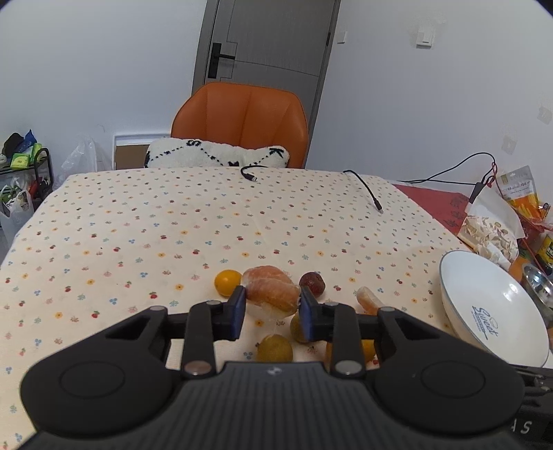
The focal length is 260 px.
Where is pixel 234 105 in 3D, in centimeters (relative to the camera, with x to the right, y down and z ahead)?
(-14.1, -44.6, 83.2)

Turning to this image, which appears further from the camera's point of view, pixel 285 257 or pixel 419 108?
pixel 419 108

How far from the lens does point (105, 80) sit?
1.088 metres

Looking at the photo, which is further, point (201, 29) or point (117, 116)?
point (117, 116)

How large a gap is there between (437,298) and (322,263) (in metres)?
0.153

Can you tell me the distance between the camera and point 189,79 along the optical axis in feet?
4.286

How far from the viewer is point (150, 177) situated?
39.5 centimetres

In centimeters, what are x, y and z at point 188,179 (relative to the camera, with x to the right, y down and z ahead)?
(-14.3, -8.6, 40.8)

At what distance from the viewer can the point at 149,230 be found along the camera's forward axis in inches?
10.82

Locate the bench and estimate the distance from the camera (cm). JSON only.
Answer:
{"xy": [138, 235], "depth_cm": 26.3}

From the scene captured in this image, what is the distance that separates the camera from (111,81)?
3.645 ft

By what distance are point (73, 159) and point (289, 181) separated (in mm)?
1309

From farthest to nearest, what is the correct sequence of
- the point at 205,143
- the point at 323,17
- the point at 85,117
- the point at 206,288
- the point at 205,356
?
the point at 323,17 > the point at 85,117 > the point at 205,143 > the point at 206,288 > the point at 205,356

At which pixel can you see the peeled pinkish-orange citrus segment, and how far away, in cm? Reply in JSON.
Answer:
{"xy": [271, 293], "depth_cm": 14.0}

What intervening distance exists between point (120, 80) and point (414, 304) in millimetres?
1702

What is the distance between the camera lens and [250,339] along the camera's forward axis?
0.612ft

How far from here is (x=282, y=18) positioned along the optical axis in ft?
4.038

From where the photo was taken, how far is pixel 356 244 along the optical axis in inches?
12.91

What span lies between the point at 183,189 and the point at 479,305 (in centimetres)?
45.6
